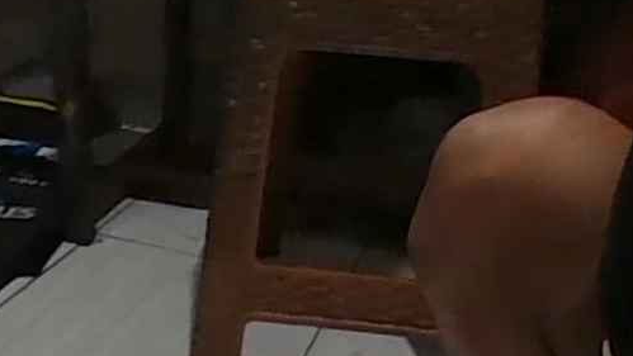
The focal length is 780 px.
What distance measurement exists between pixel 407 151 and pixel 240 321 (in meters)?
0.48

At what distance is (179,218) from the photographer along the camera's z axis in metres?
1.30

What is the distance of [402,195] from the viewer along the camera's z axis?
126.3cm

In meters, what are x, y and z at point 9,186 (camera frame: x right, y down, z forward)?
(-0.556, 0.016, 1.395)

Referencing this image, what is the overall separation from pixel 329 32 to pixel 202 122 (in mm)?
984

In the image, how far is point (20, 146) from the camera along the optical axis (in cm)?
150.9

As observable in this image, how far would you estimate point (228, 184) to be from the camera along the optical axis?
76.6 centimetres

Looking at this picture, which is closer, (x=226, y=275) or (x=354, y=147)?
(x=226, y=275)

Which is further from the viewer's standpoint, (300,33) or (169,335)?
(169,335)

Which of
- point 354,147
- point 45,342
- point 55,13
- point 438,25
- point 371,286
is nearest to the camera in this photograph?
point 438,25

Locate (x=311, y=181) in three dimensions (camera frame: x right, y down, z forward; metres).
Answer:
(-0.008, 0.006, 1.165)

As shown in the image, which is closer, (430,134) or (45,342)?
(45,342)

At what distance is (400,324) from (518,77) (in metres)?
0.28

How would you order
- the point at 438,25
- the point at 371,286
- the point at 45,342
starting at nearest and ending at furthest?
the point at 438,25 → the point at 371,286 → the point at 45,342

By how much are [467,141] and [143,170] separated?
3.940 ft

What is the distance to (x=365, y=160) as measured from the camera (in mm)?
1181

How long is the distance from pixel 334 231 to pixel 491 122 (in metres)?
0.88

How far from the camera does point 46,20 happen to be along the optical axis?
1.63 m

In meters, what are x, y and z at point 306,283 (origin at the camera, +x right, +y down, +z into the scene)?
(-0.010, 0.109, 0.802)

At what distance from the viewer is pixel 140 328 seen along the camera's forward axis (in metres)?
1.02

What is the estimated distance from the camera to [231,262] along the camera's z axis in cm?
80.5

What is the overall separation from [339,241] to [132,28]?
2.100 ft

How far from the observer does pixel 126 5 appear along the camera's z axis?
147.1 centimetres
